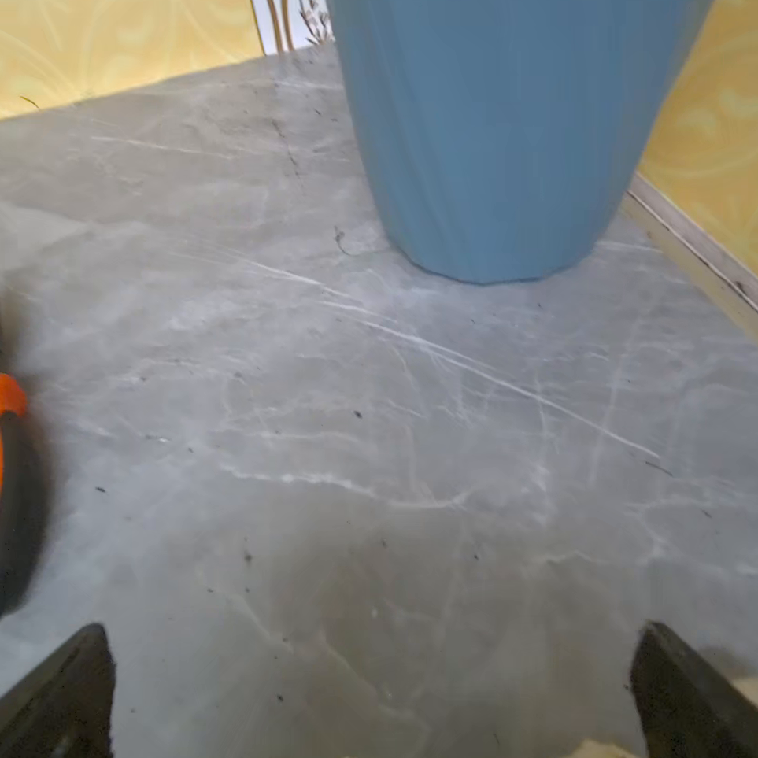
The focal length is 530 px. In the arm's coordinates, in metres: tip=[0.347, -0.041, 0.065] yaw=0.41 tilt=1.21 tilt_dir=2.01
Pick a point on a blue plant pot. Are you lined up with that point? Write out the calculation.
Blue plant pot: pixel (515, 49)
Going straight down, the gripper lands at: (383, 722)
Error right in the image ≈ 0.047 m
Error up in the image ≈ 0.138 m
Image right, in the arm's axes = (cos(yaw), sin(yaw)) = (cos(0.41), sin(0.41)) = (0.917, 0.399)
Image up, in the arm's axes = (-sin(yaw), cos(yaw)) = (-0.399, 0.917)
Move = error right × image right + error up × image up = 0.047 × (0.917, 0.399) + 0.138 × (-0.399, 0.917) = (-0.012, 0.145) m
New position = tip + move = (0.347, -0.041) + (-0.012, 0.145) = (0.335, 0.104) m
Distance to move = √((-0.012)² + 0.145²) = 0.145 m
Lined up (within 0.02 m)? 0.145 ≥ 0.02, so no
